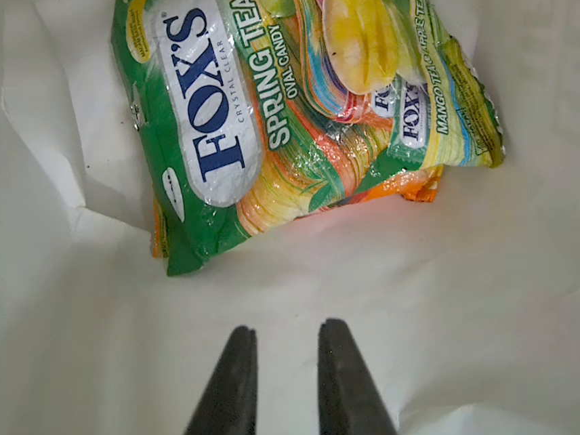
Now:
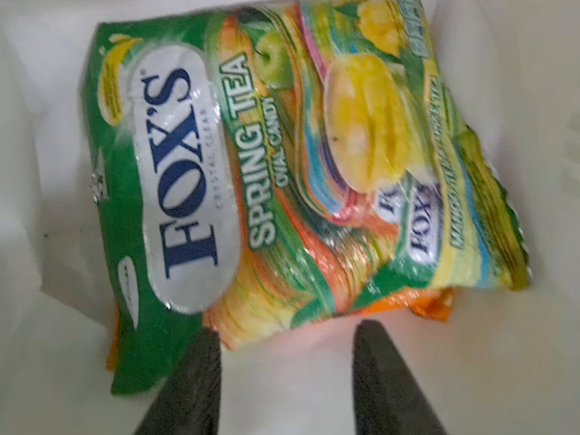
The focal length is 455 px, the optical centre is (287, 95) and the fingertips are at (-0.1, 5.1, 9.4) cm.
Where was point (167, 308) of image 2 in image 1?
[207, 204]
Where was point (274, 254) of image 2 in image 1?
[291, 152]
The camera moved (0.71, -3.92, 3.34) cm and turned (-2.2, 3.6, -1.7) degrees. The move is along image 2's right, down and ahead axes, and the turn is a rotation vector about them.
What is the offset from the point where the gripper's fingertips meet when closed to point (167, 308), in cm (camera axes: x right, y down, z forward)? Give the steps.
In image 1: (207, 204)
Lens distortion: small
Corrected for the turn = (207, 204) rotated by (2.2, -3.6, 1.7) degrees = (175, 184)
Parallax in y = 184 − 308 = -124 px
Pixels from centre = 184 − 95 = 89 px
Depth = (focal length × move down − pixels from centre × move ahead) ÷ parallax = (455 × (-3.92) − 89 × 3.34) ÷ (-124) = (-1783.6 − 297.26) ÷ (-124) = -2080.86 ÷ (-124) = 16.8 cm
Right of the camera ≈ -4.4 cm
Down from the camera ≈ 7.4 cm
Offset = (right, down, depth) − fingertips = (-4.4, 7.4, 16.8) − (-0.1, 5.1, 9.4) = (-4.3, 2.3, 7.4) cm
Would closing now pinch that exact spot? no
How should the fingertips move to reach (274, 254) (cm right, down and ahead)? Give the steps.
In image 1: (291, 152)
Lens distortion: small
Corrected for the turn = (291, 152) rotated by (2.2, -3.6, 1.7) degrees = (261, 134)
Parallax in y = 134 − 254 = -120 px
Pixels from centre = 134 − 95 = 39 px
Depth = (focal length × move down − pixels from centre × move ahead) ÷ parallax = (455 × (-3.92) − 39 × 3.34) ÷ (-120) = (-1783.6 − 130.26) ÷ (-120) = -1913.86 ÷ (-120) = 15.9 cm
Right of the camera ≈ -0.4 cm
Down from the camera ≈ 5.2 cm
Offset = (right, down, depth) − fingertips = (-0.4, 5.2, 15.9) − (-0.1, 5.1, 9.4) = (-0.3, 0.1, 6.5) cm
Would closing now pinch that exact spot? no
